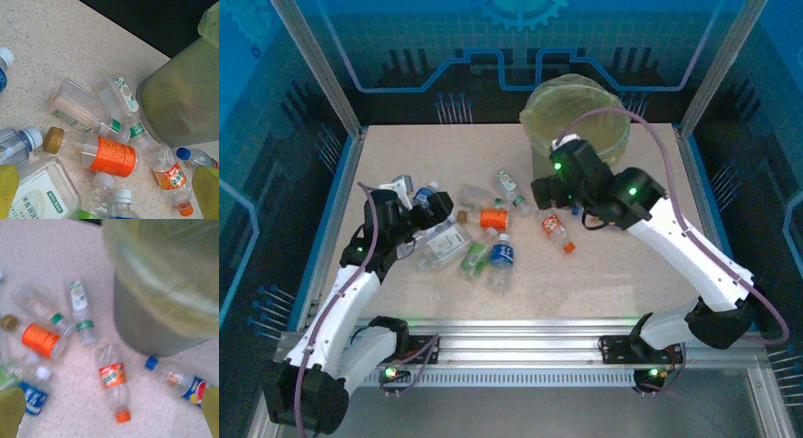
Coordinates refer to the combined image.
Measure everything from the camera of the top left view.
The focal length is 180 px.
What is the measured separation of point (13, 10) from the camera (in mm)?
338

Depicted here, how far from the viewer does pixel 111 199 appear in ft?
0.90

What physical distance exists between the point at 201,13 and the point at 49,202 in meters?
0.64

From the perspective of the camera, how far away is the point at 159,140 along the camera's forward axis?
1.497ft

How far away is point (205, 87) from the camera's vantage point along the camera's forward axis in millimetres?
328

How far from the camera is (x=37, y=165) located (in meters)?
0.22

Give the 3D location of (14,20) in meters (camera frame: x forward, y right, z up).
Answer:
(0.332, -0.183, 0.172)

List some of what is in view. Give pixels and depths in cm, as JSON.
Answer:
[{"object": "square white-labelled bottle", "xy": [43, 193], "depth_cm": 20.8}]

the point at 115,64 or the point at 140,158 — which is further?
the point at 115,64

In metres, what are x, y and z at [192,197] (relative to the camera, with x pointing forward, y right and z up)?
(0.467, 0.215, -0.229)

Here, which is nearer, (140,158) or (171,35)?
(140,158)

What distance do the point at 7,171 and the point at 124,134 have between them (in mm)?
266

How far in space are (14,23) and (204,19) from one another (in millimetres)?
359

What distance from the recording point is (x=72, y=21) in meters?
0.43

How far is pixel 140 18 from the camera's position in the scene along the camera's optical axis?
0.55 metres

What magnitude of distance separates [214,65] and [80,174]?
30.0 centimetres

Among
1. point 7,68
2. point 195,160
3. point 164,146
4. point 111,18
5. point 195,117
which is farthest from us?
point 111,18

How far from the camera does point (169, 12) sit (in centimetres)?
53.8
